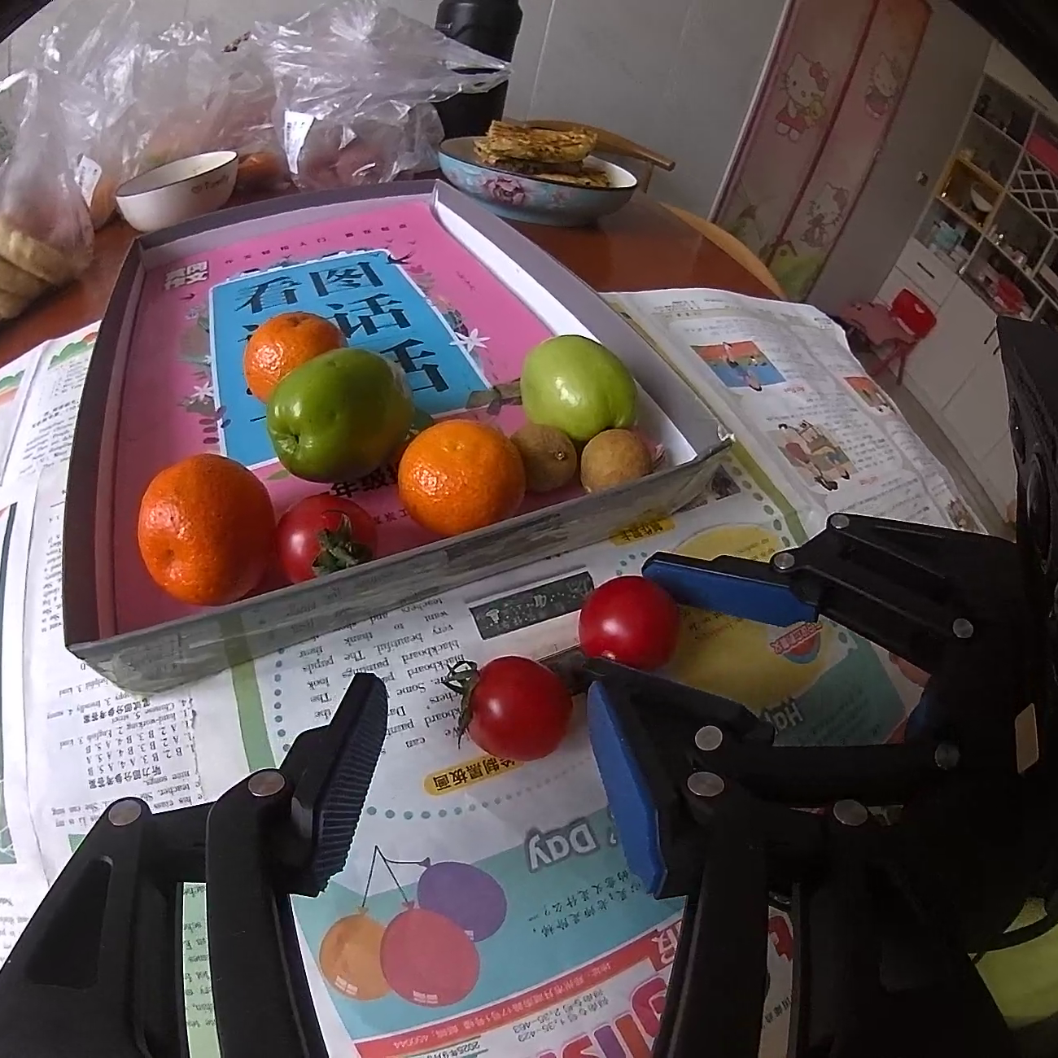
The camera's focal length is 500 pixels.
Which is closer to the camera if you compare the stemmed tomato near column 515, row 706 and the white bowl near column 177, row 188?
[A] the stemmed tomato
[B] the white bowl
[A] the stemmed tomato
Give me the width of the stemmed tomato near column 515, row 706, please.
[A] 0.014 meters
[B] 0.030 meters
[B] 0.030 meters
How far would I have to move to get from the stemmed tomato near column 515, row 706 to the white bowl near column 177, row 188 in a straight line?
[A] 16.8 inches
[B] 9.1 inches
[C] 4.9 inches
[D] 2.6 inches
[A] 16.8 inches
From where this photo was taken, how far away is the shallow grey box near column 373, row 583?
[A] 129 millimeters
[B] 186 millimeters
[A] 129 millimeters
